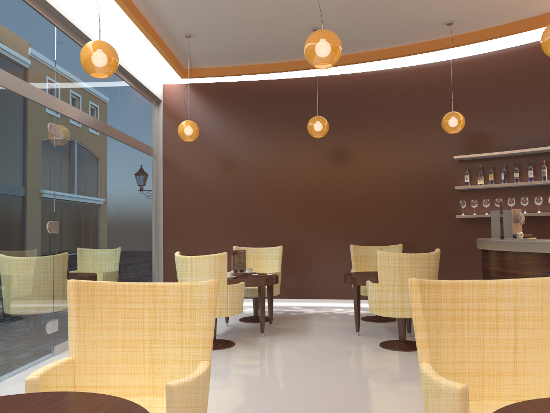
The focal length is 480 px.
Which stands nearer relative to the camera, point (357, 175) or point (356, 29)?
point (356, 29)

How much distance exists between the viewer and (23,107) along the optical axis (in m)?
4.39

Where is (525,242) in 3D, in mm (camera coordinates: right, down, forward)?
(2275, 329, 4325)

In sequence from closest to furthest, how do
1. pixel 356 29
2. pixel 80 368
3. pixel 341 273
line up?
pixel 80 368, pixel 356 29, pixel 341 273

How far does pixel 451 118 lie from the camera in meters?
6.24

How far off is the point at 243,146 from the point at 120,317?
603 centimetres

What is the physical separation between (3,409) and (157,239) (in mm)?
6686

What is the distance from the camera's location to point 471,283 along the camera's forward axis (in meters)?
2.21

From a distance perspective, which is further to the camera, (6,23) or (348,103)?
(348,103)

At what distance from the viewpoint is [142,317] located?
7.56 feet

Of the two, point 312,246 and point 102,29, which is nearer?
point 102,29

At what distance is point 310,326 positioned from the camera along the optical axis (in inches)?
239

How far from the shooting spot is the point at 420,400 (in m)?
3.41

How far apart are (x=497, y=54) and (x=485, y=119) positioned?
0.95 meters

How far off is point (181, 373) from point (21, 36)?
371cm

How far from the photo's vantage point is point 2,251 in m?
4.04

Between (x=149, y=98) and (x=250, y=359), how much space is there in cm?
492

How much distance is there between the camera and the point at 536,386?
2.07 m

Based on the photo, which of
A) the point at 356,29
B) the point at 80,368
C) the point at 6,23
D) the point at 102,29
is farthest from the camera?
the point at 356,29

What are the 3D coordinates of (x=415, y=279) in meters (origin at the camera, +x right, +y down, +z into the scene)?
(0.60, 0.31, 2.03)

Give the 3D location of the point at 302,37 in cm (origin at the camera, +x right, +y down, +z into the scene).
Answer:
(40, -243, 686)

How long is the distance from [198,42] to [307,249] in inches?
143

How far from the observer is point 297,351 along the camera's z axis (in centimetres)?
485
